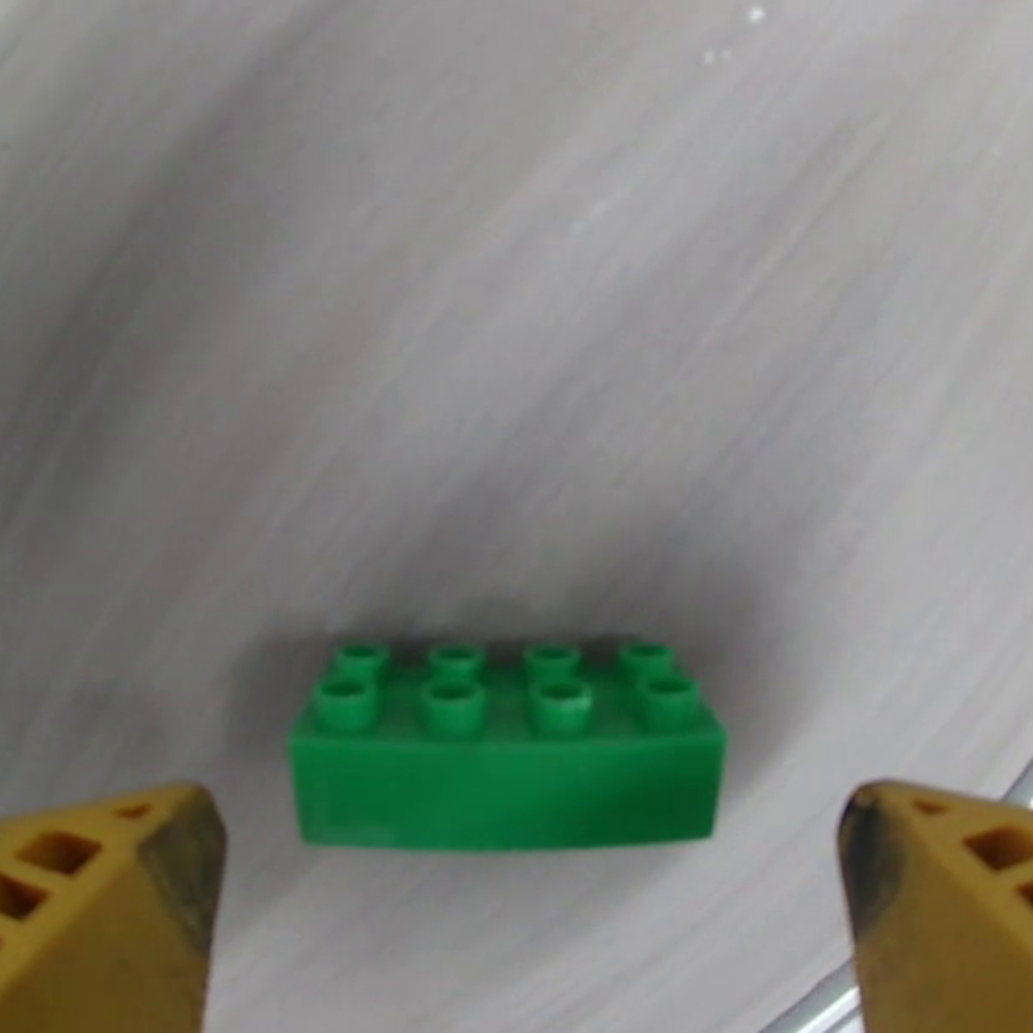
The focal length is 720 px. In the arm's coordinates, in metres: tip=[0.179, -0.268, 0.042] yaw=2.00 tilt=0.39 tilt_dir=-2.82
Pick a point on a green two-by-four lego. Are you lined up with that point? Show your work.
Green two-by-four lego: at (503, 755)
Going straight down, the gripper lands at: (533, 827)
Offset right in the picture ≈ -0.004 m
Offset up in the picture ≈ 0.012 m
Picture right, in the arm's axes = (cos(yaw), sin(yaw)) = (cos(2.00), sin(2.00)) = (-0.416, 0.909)
Picture up, in the arm's axes = (-sin(yaw), cos(yaw)) = (-0.909, -0.416)
Move = offset right × picture right + offset up × picture up = -0.004 × (-0.416, 0.909) + 0.012 × (-0.909, -0.416) = (-0.009, -0.009) m
Goal = tip + move = (0.179, -0.268) + (-0.009, -0.009) = (0.170, -0.277) m
Distance to move = √((-0.009)² + (-0.009)²) = 0.013 m
Lined up (within 0.02 m)? 0.013 < 0.02, so yes
